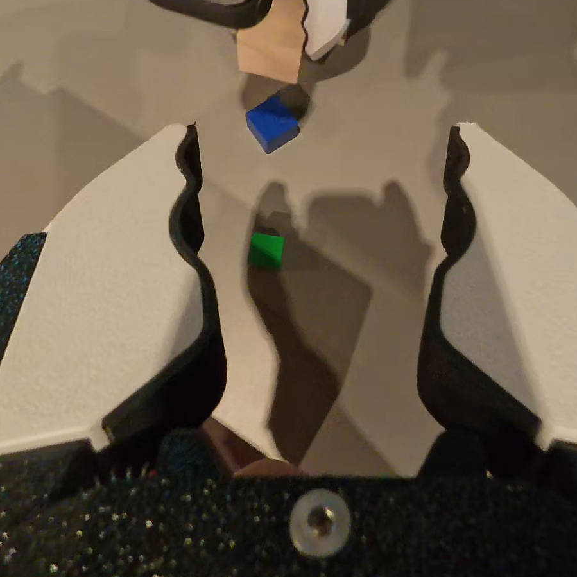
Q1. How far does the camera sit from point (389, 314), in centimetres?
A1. 34.1 centimetres

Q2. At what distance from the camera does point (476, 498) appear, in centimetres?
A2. 5.6 centimetres

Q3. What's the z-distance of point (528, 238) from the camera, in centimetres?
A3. 8.6 centimetres

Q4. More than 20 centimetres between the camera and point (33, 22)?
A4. yes

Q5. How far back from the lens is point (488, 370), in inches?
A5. 2.7 inches

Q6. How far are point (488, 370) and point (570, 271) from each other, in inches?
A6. 1.0 inches

